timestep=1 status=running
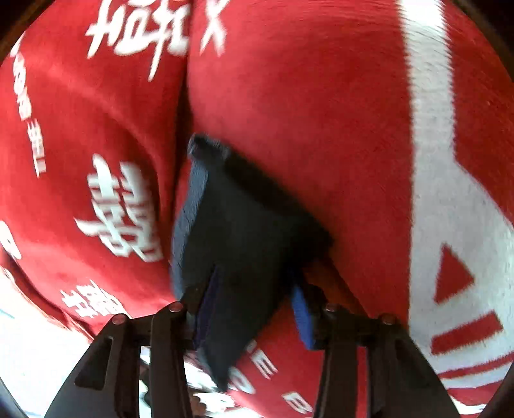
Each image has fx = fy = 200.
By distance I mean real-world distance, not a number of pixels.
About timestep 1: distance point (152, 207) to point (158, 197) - 1.8 cm
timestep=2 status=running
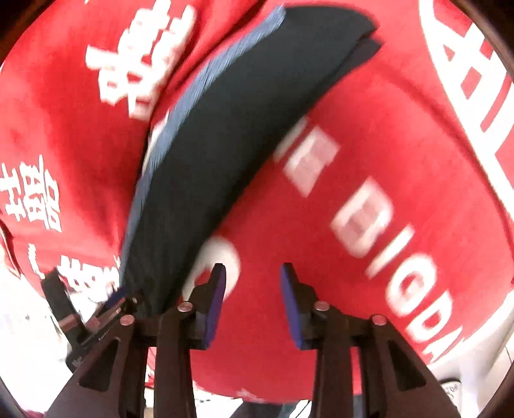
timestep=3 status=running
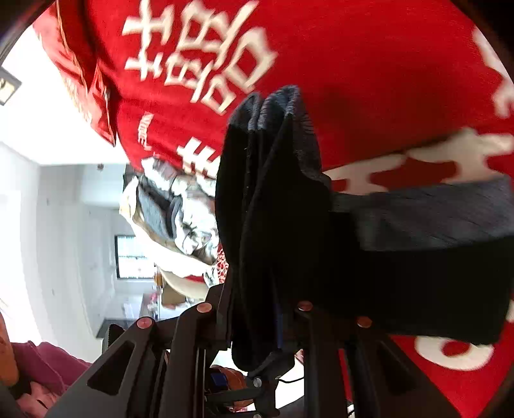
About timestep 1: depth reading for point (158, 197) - 26.5 cm
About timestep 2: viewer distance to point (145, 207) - 25.4 cm
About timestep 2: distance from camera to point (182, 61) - 21.4 cm
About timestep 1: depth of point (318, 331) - 6.7 cm
